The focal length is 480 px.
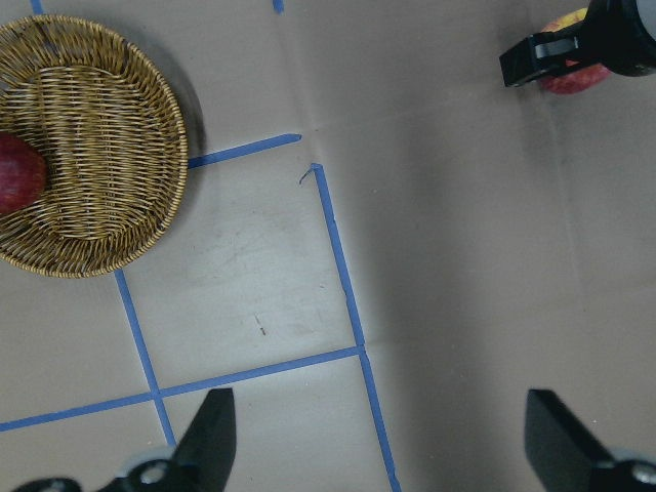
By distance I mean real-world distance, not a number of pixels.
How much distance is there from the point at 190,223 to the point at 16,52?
231 millimetres

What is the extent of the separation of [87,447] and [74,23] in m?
0.458

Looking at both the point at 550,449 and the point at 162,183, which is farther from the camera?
the point at 162,183

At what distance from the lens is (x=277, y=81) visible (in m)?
0.475

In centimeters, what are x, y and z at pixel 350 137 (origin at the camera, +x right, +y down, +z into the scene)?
(1.3, -10.9, 48.4)

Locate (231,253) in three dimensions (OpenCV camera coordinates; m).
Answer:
(-0.113, 0.008, 0.509)

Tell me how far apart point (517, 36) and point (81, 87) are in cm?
43.2

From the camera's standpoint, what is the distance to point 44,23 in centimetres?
44.6

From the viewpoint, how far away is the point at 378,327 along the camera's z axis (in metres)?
0.520

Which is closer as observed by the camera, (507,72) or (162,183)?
(507,72)

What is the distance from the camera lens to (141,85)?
0.466 meters

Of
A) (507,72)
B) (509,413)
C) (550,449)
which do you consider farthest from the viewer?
(509,413)

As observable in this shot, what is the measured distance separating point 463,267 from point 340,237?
134 millimetres

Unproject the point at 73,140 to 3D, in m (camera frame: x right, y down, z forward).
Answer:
(-0.269, -0.107, 0.485)

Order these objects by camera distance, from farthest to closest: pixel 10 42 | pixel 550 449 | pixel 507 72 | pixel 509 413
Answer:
pixel 509 413, pixel 10 42, pixel 507 72, pixel 550 449

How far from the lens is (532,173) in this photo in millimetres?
487

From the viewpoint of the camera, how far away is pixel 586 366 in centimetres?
52.5

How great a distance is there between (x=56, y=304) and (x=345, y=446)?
0.358 meters

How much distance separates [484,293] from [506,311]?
32mm

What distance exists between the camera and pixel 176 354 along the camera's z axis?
0.531 metres

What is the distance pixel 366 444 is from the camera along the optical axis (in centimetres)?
54.6

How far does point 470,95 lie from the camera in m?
0.474

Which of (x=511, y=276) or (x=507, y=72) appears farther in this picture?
(x=511, y=276)
